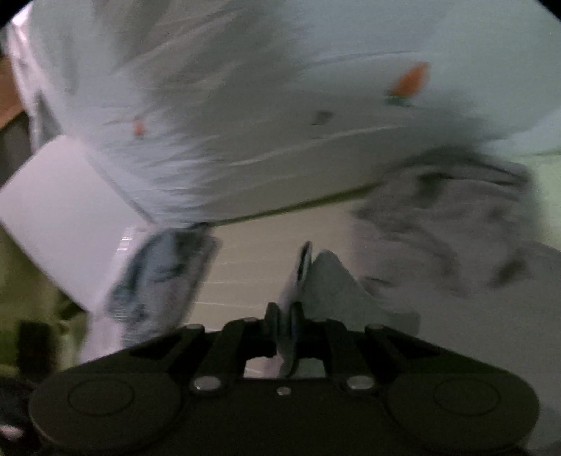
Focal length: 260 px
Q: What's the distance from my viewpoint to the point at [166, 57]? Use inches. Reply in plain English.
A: In camera coordinates, the point at [166, 57] has a depth of 10.3 inches.
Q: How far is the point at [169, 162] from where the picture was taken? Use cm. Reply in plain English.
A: In camera coordinates, the point at [169, 162] has a depth of 48.5 centimeters.
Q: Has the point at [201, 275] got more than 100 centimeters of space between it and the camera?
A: no
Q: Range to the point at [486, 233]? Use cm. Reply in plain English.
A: The distance between the lens and the point at [486, 233] is 21.6 centimeters.
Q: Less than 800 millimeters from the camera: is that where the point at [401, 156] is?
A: yes
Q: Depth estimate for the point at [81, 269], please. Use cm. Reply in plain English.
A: The point at [81, 269] is at a depth of 62.5 centimeters.
